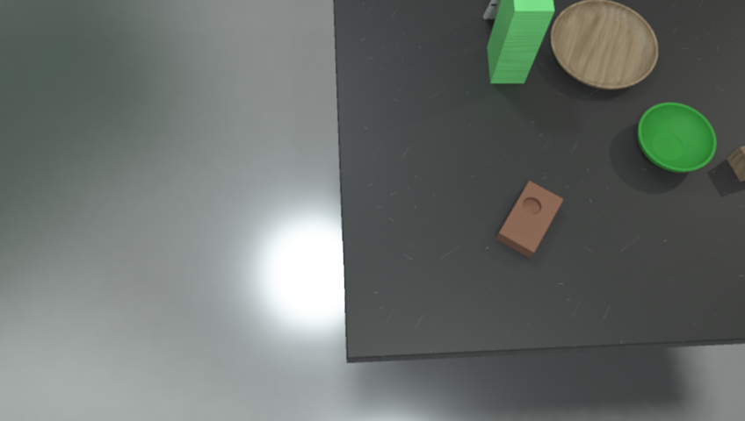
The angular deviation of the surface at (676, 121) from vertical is 52 degrees.
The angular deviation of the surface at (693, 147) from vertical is 57 degrees.
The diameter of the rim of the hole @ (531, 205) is 2.3 cm.
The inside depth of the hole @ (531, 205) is 0.8 cm.
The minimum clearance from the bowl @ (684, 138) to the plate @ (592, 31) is 4.2 cm.
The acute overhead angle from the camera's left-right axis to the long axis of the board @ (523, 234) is 58 degrees.
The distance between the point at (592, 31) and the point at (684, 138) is 18.7 cm.
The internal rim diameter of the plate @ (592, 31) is 13.4 cm.
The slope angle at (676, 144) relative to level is 0 degrees.
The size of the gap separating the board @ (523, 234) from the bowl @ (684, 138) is 11.9 cm.
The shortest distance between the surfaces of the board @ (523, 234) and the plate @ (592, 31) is 16.2 cm.
